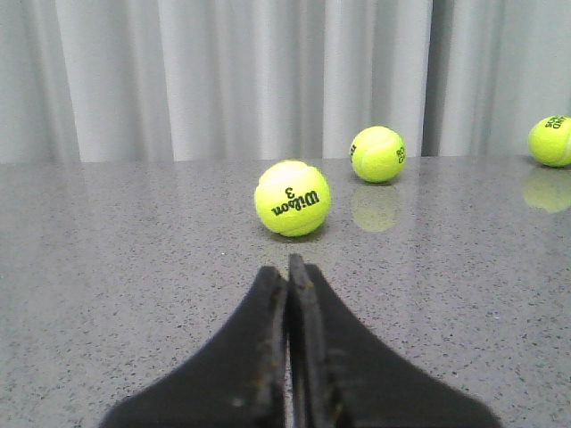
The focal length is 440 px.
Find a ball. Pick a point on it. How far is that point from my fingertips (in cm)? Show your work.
Where the fingertips would meet: pixel (284, 321), depth ≈ 11.6 cm
Ball: pixel (292, 195), depth ≈ 35.8 cm
Forward = object depth - fingertip depth = 35.8 - 11.6 = 24.2 cm
Right of the fingertips ≈ 0.5 cm
Down from the fingertips ≈ -3.3 cm
Straight-line distance = √(forward² + right² + down²) = √(24.2² + 0.5² + (-3.3)²) = 24.4 cm
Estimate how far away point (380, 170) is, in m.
0.504
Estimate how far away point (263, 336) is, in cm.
7.8
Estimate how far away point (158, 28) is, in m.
0.604
